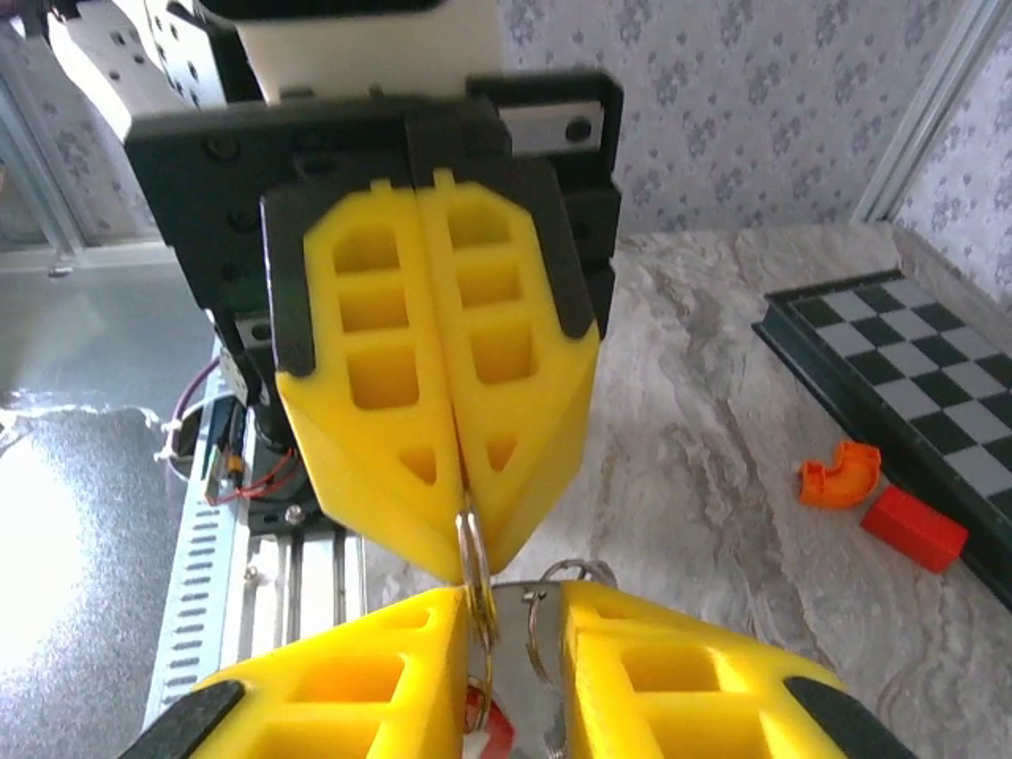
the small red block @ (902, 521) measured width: 0.039 metres.
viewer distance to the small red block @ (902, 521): 0.456 metres.
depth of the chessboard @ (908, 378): 0.548 metres.
